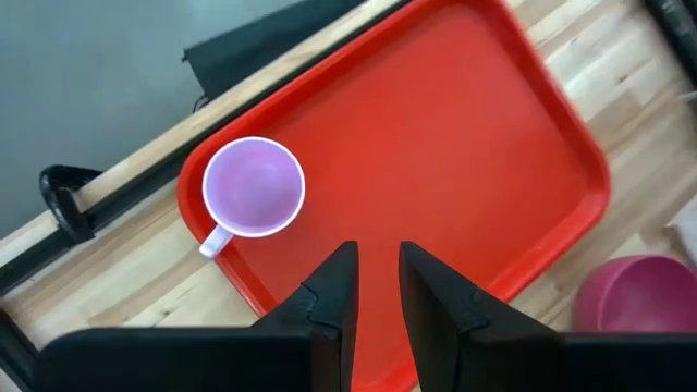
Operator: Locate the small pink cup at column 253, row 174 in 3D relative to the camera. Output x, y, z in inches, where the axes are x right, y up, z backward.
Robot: (-4.2, 1.0, -15.0)
